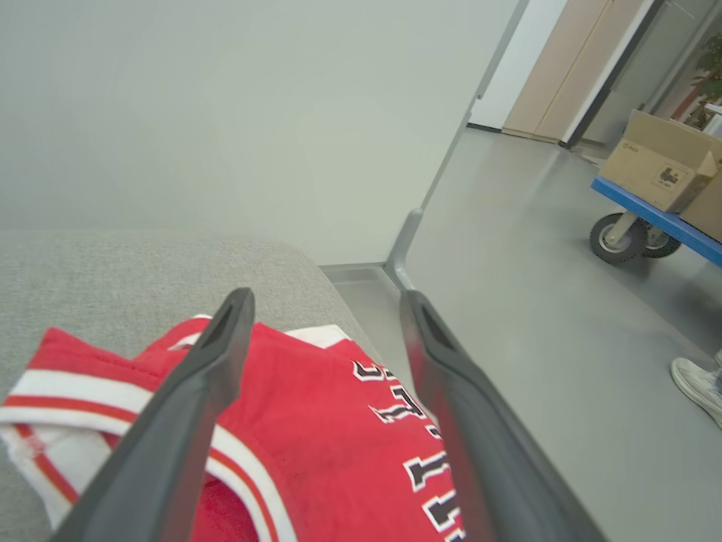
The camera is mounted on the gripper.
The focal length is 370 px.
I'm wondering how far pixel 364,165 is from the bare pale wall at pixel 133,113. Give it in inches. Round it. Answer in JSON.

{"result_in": 16}

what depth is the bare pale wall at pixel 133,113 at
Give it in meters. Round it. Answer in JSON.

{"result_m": 0.48}

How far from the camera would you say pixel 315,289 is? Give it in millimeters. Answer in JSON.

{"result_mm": 350}

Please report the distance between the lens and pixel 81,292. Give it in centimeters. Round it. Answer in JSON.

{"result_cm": 24}

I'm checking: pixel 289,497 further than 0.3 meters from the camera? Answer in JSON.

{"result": false}

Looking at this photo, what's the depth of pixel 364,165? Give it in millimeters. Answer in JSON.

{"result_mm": 726}

